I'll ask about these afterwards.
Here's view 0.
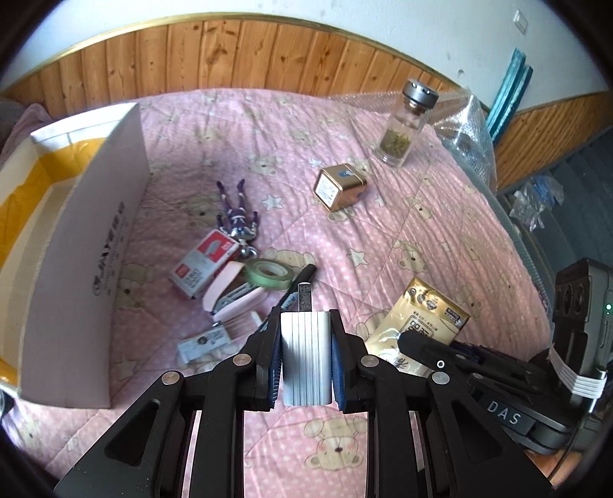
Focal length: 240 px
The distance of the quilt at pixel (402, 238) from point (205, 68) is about 60 cm.
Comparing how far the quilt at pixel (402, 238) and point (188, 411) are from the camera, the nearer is point (188, 411).
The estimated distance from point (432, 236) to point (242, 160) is 32 cm.
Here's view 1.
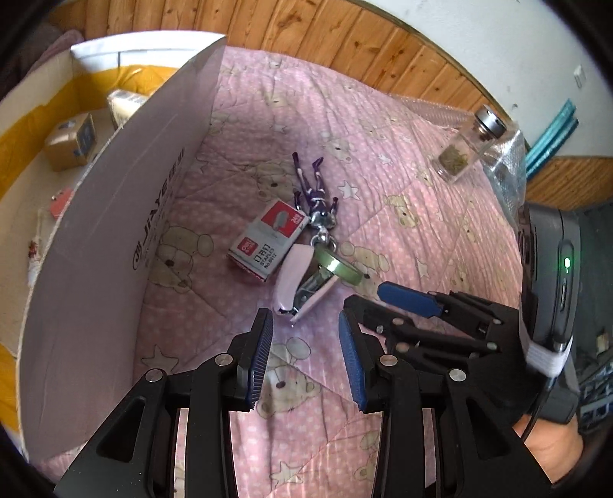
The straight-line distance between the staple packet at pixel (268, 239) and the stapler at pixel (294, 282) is 4 cm.
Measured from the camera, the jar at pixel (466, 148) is 35 cm away.
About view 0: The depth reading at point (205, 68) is 42 cm.
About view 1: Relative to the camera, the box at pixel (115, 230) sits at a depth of 8 cm.
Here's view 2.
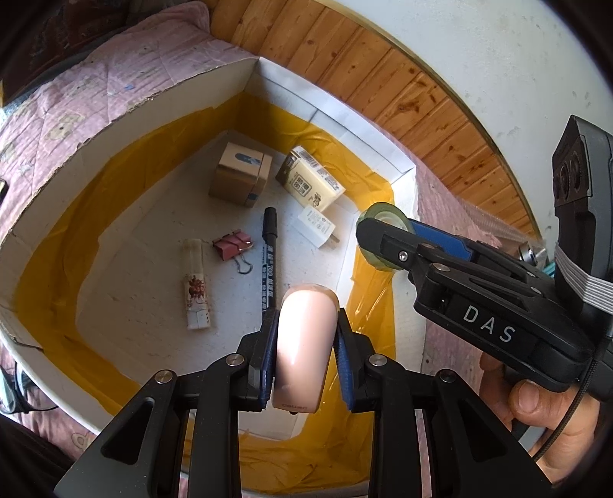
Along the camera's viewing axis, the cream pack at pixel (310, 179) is 25 cm out.
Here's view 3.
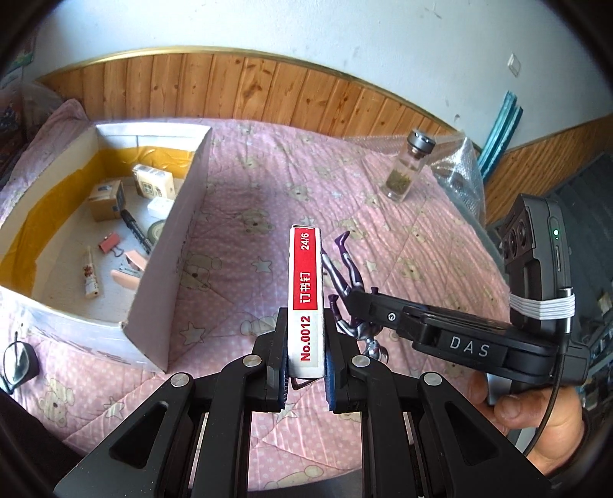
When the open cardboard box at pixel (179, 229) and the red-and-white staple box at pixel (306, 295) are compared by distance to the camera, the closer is the red-and-white staple box.
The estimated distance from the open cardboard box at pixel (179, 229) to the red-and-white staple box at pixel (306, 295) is 17 cm.
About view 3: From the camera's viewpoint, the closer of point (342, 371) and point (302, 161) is point (342, 371).
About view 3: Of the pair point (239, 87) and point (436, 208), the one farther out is point (436, 208).
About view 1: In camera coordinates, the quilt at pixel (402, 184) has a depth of 33 cm.
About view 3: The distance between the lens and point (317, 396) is 22 cm.
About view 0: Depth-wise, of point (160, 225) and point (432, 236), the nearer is point (160, 225).
